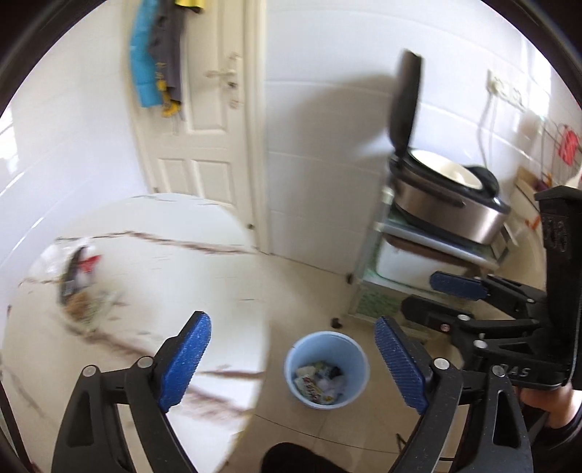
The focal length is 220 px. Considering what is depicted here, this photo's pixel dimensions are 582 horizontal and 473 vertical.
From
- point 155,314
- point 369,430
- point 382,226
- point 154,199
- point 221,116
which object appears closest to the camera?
point 155,314

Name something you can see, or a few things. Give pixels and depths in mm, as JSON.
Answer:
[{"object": "round table", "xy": [204, 276], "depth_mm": 241}, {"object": "rice cooker", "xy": [447, 207], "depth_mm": 411}, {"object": "blue bin", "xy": [326, 368], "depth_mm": 757}]

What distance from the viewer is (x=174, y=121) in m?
0.840

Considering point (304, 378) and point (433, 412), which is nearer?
point (433, 412)

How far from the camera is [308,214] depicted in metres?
0.943

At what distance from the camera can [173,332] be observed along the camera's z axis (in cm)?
18.8

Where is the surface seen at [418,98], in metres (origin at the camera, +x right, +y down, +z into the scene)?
(0.217, -0.271, 0.285)

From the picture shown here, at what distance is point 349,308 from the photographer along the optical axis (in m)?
0.806

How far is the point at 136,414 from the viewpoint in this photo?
4.2 cm

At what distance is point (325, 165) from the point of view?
768 mm

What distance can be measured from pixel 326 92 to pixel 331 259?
728 millimetres

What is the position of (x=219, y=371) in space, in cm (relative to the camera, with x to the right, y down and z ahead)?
(-6.2, 9.9, 16.6)

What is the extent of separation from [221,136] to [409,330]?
109.0 cm

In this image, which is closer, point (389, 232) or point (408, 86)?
point (408, 86)

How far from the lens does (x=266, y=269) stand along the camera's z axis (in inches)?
44.91

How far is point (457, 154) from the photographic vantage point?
538 millimetres

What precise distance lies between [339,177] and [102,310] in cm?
78.3

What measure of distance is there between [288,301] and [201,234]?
2.514 ft
